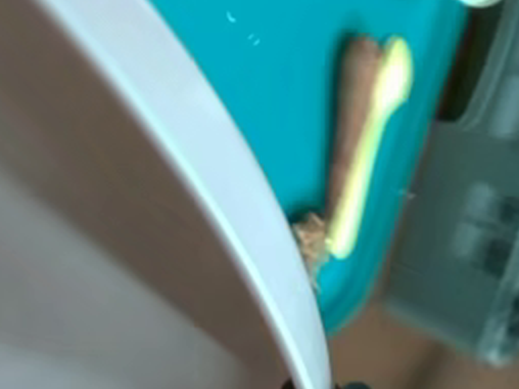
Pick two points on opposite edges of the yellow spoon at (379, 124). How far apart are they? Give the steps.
Real span ≈ 15.6 cm
Edges: (338, 256), (405, 43)
Apparent span = sqrt((405 - 338)^2 + (256 - 43)^2) = 223 px
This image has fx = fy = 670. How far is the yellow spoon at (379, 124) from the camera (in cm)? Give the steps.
Distance = focal length * real span / apparent span = 670 * 15.6 / 223 = 46.9 cm
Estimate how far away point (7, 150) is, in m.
0.10
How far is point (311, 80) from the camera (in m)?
0.41
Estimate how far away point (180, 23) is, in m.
0.33
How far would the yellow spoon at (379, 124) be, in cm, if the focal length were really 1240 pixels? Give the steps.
Distance = focal length * real span / apparent span = 1240 * 15.6 / 223 = 86.7 cm
